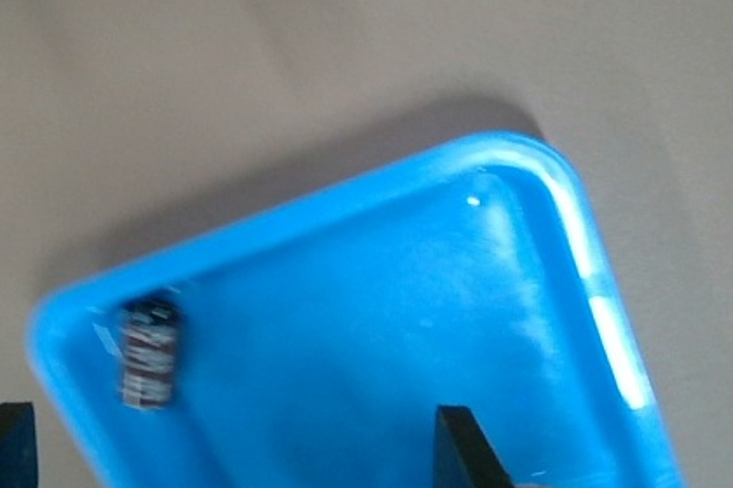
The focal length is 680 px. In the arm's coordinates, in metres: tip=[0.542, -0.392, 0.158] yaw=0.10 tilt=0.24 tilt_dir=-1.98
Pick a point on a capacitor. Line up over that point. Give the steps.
Capacitor: pixel (150, 328)
Spot straight below the gripper: (289, 243)
Offset right in the image ≈ -0.066 m
Offset up in the image ≈ -0.047 m
Image right, in the arm's axes = (cos(yaw), sin(yaw)) = (cos(0.10), sin(0.10)) = (0.995, 0.100)
Image up, in the arm's axes = (-sin(yaw), cos(yaw)) = (-0.100, 0.995)
Move = offset right × image right + offset up × image up = -0.066 × (0.995, 0.100) + (-0.047) × (-0.100, 0.995) = (-0.061, -0.053) m
Target = tip + move = (0.542, -0.392) + (-0.061, -0.053) = (0.481, -0.445) m
Distance to move = √((-0.061)² + (-0.053)²) = 0.081 m
Lined up before the move (within 0.02 m)? 0.081 ≥ 0.02, so no
